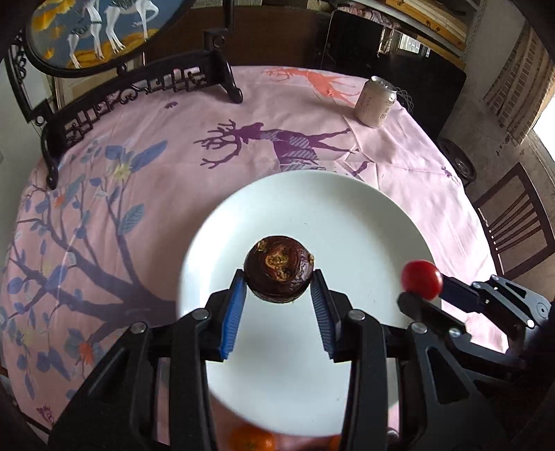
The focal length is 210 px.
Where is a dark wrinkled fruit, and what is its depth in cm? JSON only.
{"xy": [278, 265], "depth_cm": 11.2}
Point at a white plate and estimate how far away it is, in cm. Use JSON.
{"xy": [278, 379], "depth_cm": 14.4}
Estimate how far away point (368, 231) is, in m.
0.222
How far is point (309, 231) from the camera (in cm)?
21.6
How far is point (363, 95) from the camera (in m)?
0.317
